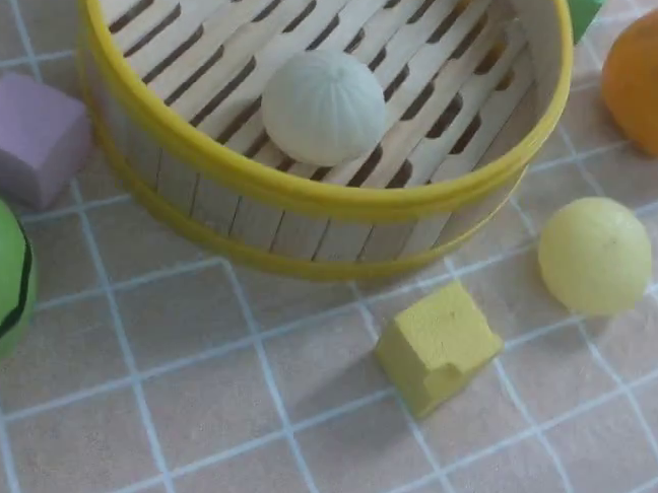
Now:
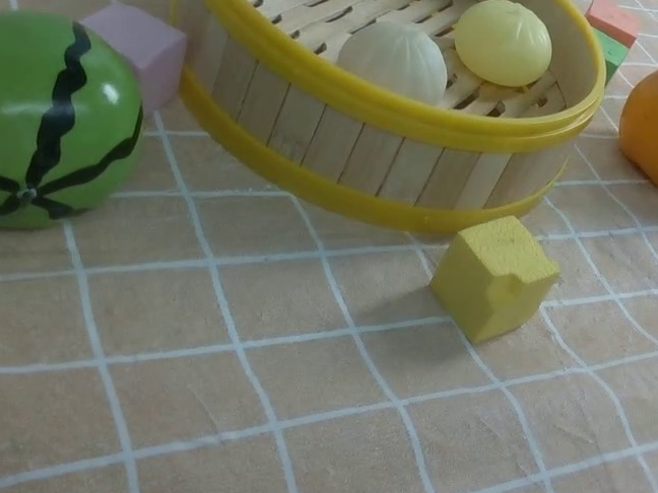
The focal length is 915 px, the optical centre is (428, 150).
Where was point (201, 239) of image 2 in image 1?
[125, 349]
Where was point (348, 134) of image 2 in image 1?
[271, 216]
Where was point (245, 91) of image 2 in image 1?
[158, 168]
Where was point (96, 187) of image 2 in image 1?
out of view
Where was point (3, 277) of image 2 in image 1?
out of view
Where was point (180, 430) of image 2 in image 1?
out of view
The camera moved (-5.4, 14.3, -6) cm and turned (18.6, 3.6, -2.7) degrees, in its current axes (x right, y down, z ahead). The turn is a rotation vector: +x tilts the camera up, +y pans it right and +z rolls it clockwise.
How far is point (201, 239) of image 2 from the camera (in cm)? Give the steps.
Same point in image 1: (125, 349)
Lens distortion: small
With the camera's turn undone = (125, 349) rotated by (-18.6, -3.6, 2.7) degrees = (-6, 688)
Parallax in y = 688 − 239 = 449 px
Pixels from centre = 688 − 150 = 538 px
Depth = (focal length × move down − pixels from centre × move ahead) / parallax = (915 × 14.3 − 538 × (-6)) / 449 = (13084.5 − (-3228)) / 449 = 16312.5 / 449 = 36.3 cm
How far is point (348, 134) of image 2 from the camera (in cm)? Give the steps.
Same point in image 1: (271, 216)
Lens distortion: small
With the camera's turn undone = (271, 216) rotated by (-18.6, -3.6, 2.7) degrees = (185, 526)
Parallax in y = 526 − 134 = 392 px
Pixels from centre = 526 − 150 = 376 px
Depth = (focal length × move down − pixels from centre × move ahead) / parallax = (915 × 14.3 − 376 × (-6)) / 392 = (13084.5 − (-2256)) / 392 = 15340.5 / 392 = 39.1 cm
